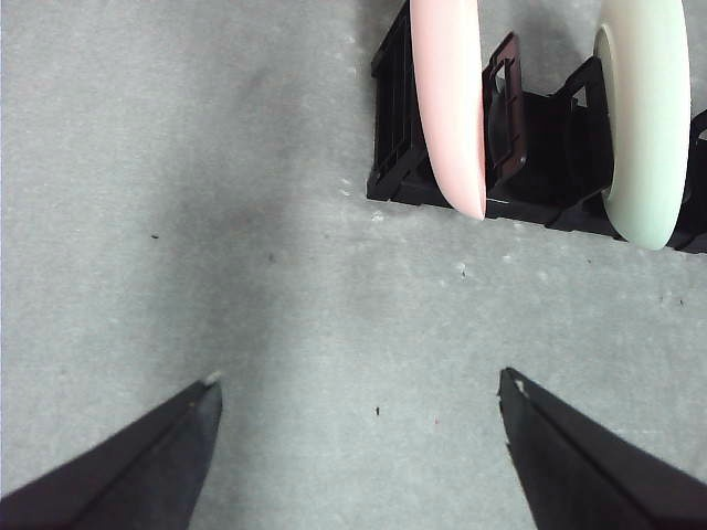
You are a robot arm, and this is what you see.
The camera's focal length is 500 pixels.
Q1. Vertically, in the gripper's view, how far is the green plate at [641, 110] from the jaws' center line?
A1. Up: 53mm.

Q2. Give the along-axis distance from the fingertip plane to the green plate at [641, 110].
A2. Approximately 190mm.

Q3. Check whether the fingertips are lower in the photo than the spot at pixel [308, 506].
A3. No.

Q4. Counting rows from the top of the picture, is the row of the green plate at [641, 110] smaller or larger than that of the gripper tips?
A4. Smaller.

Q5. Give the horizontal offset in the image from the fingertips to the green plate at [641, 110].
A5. Right: 155mm.

